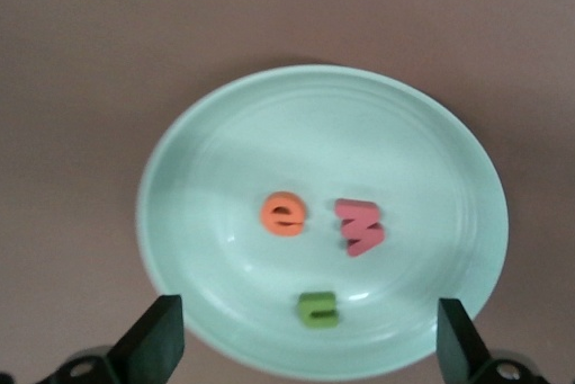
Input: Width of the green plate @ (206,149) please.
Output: 19.7 cm
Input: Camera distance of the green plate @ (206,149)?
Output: 23.6 cm
